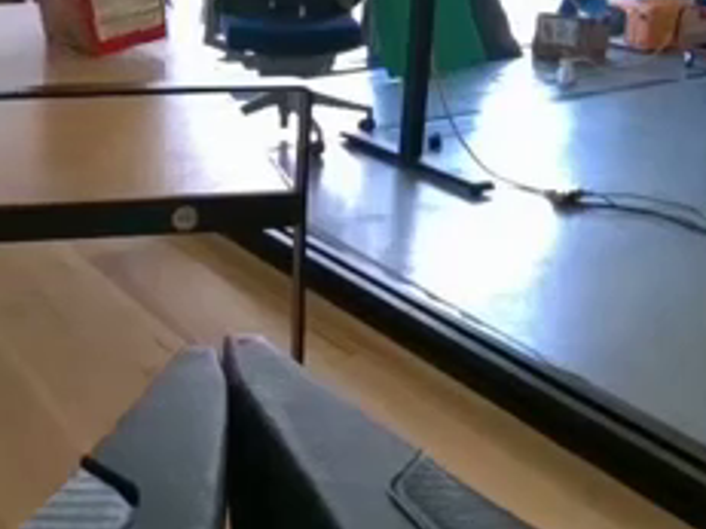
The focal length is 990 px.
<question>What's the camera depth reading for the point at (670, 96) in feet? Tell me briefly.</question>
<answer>From the viewpoint of this photo, the point at (670, 96) is 14.8 feet away.</answer>
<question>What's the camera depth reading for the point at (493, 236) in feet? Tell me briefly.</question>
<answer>From the viewpoint of this photo, the point at (493, 236) is 9.9 feet away.</answer>
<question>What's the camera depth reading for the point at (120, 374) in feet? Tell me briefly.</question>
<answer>From the viewpoint of this photo, the point at (120, 374) is 1.6 feet away.</answer>
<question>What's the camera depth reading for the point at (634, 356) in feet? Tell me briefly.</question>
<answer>From the viewpoint of this photo, the point at (634, 356) is 7.9 feet away.</answer>
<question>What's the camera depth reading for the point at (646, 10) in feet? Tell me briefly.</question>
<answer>From the viewpoint of this photo, the point at (646, 10) is 16.0 feet away.</answer>
